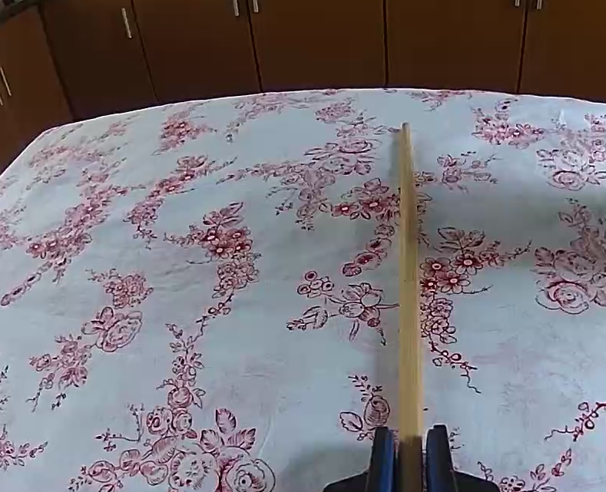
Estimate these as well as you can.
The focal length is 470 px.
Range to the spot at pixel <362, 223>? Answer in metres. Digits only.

0.198

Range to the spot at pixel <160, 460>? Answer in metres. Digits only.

0.133

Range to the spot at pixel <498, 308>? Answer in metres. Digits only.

0.153

